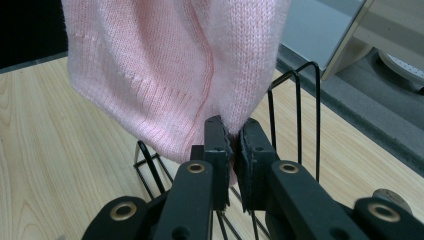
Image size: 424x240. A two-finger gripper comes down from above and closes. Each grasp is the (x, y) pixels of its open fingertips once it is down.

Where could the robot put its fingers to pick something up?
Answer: [[258, 126], [279, 122]]

